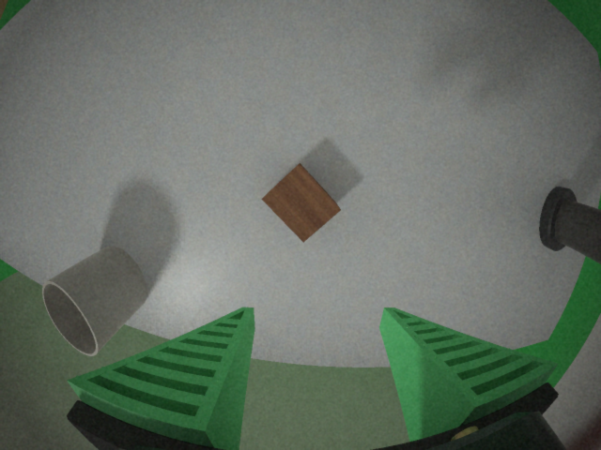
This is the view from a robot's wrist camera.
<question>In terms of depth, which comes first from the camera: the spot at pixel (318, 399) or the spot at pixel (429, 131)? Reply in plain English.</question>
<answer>Between the spot at pixel (318, 399) and the spot at pixel (429, 131), the one closer to the camera is the spot at pixel (429, 131).</answer>
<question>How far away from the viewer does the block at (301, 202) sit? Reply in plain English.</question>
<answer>The range from the camera to the block at (301, 202) is 18.9 cm.</answer>
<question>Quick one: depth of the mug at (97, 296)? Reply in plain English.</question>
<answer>From the lens, the mug at (97, 296) is about 17.0 cm away.</answer>
